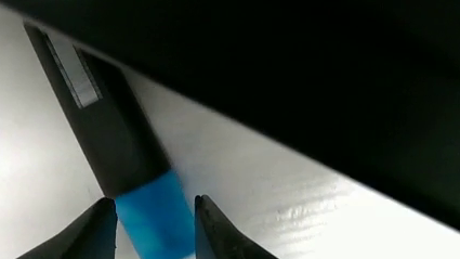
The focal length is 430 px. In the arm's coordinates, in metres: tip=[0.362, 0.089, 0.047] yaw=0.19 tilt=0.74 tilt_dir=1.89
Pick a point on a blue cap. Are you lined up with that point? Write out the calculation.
Blue cap: at (154, 212)
Where the gripper would land, going straight down: (159, 197)
Error right in the picture ≈ -0.002 m
Error up in the picture ≈ -0.007 m
Picture right, in the arm's axes = (cos(yaw), sin(yaw)) = (cos(0.19), sin(0.19)) = (0.982, 0.189)
Picture up, in the arm's axes = (-sin(yaw), cos(yaw)) = (-0.189, 0.982)
Move = error right * picture right + error up * picture up = -0.002 * (0.982, 0.189) + (-0.007) * (-0.189, 0.982) = (-0.001, -0.007) m
Goal = tip + move = (0.362, 0.089) + (-0.001, -0.007) = (0.361, 0.082) m
Distance to move = sqrt((-0.001)^2 + (-0.007)^2) = 0.007 m
Lined up (within 0.02 m)? 0.007 < 0.02, so yes
